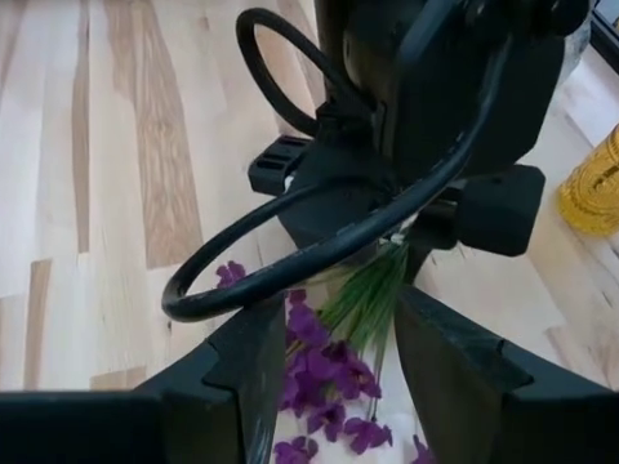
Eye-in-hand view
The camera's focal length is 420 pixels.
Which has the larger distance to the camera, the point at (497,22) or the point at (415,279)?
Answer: The point at (415,279)
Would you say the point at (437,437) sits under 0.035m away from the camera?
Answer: No
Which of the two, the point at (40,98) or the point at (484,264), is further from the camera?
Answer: The point at (40,98)
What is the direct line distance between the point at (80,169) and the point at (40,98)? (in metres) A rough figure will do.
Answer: Around 0.11m
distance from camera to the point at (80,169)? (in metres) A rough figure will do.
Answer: Around 0.38m
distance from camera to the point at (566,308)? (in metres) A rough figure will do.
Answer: Around 0.34m
